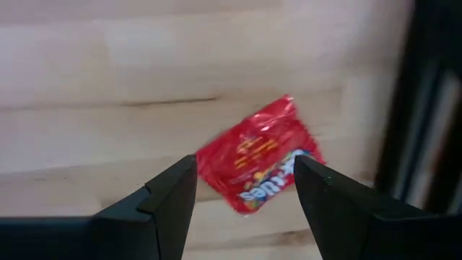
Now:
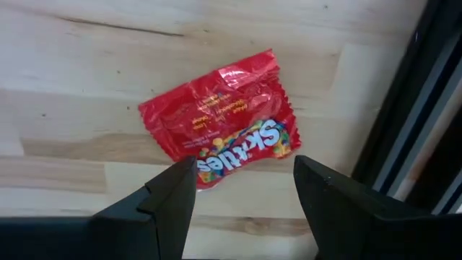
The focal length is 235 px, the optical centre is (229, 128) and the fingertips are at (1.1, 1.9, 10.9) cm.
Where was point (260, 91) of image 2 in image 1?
[285, 129]
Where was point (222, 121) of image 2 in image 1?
[259, 158]
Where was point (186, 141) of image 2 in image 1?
[231, 178]
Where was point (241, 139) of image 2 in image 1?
[277, 169]
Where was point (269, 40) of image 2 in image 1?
[283, 88]
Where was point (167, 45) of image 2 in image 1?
[206, 108]
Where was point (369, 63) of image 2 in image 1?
[368, 88]
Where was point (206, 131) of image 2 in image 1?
[247, 169]
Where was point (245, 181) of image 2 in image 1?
[285, 202]
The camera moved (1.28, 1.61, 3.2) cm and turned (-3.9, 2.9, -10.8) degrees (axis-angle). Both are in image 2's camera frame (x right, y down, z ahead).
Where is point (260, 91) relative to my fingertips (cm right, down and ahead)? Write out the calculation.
Match in image 1: (285, 129)
Lens distortion: small
Without the rotation = (285, 129) rotated by (3.9, -2.9, 10.8) degrees = (273, 122)
Disparity in y = 122 - 91 = 31 px
Pixels from centre = 122 - 128 = -6 px
Depth = (focal length * move down - pixels from centre * move ahead) / disparity = (235 * 1.61 - (-6) * 3.2) / 31 = (378.35 - (-19.2)) / 31 = 397.55 / 31 = 12.8 cm
Right of the camera = (x - centre x) * depth / focal length = (260 - 229) * 12.8 / 235 = 1.7 cm
Down from the camera = (y - centre y) * depth / focal length = (91 - 128) * 12.8 / 235 = -2.0 cm
Offset = (right, down, depth) - fingertips = (1.7, -2.0, 12.8) - (1.1, 1.9, 10.9) = (0.6, -3.9, 1.9) cm
Between the fingers? no
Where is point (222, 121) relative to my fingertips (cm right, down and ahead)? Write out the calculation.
Match in image 1: (259, 158)
Lens distortion: small
Without the rotation = (259, 158) rotated by (3.9, -2.9, 10.8) degrees = (242, 146)
Disparity in y = 146 - 121 = 25 px
Pixels from centre = 146 - 128 = 18 px
Depth = (focal length * move down - pixels from centre * move ahead) / disparity = (235 * 1.61 - 18 * 3.2) / 25 = (378.35 - 57.6) / 25 = 320.75 / 25 = 12.8 cm
Right of the camera = (x - centre x) * depth / focal length = (222 - 229) * 12.8 / 235 = -0.4 cm
Down from the camera = (y - centre y) * depth / focal length = (121 - 128) * 12.8 / 235 = -0.4 cm
Offset = (right, down, depth) - fingertips = (-0.4, -0.4, 12.8) - (1.1, 1.9, 10.9) = (-1.5, -2.3, 1.9) cm
Between the fingers? no
